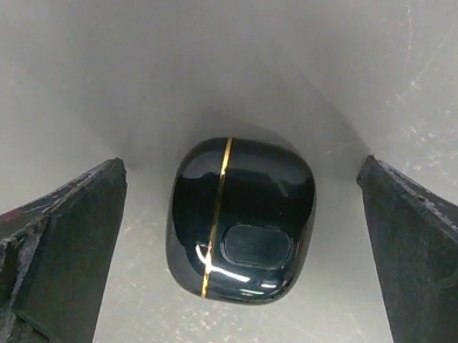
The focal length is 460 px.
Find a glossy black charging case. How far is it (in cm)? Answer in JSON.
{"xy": [244, 196], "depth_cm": 13.0}
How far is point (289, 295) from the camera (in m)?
0.16
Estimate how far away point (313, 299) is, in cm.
16.2
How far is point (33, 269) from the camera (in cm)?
8.4
